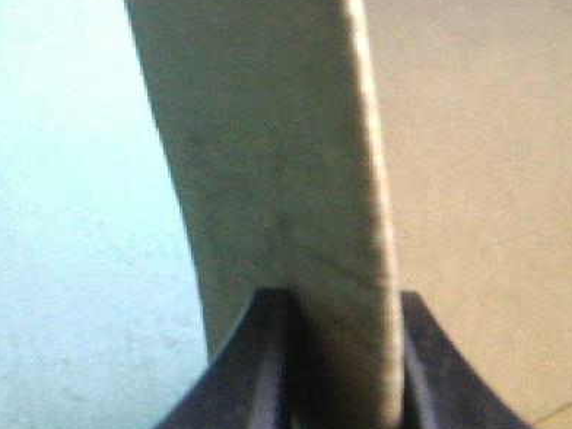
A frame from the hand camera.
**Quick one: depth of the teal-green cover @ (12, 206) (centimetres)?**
I'd say 42.1 centimeters.

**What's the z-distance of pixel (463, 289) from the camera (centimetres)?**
Pixel (463, 289) sits about 21.2 centimeters away.

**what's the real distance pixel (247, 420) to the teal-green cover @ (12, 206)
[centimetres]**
37.2 centimeters

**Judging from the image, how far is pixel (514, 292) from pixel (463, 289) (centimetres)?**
2.0 centimeters

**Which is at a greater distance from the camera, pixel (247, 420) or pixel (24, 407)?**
Pixel (24, 407), it's more distant.

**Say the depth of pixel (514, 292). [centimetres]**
22.0 centimeters, roughly.

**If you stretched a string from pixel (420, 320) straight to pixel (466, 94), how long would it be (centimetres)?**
I'd say 11.9 centimeters.

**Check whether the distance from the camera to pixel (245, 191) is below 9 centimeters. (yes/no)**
No

